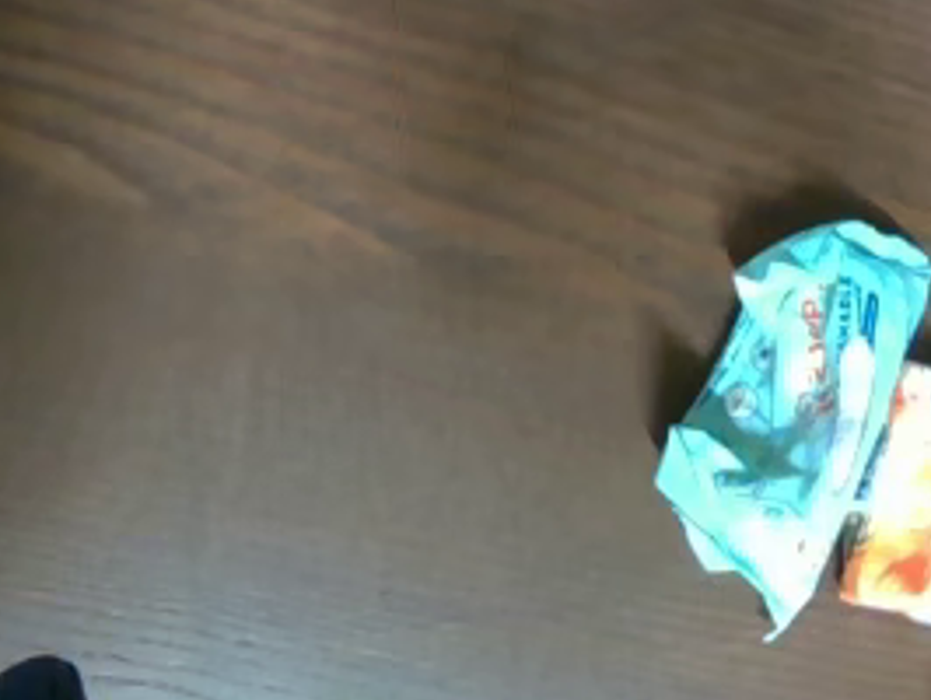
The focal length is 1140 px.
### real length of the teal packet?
Roughly 10.8 cm.

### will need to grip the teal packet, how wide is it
Looks like 4.9 cm.

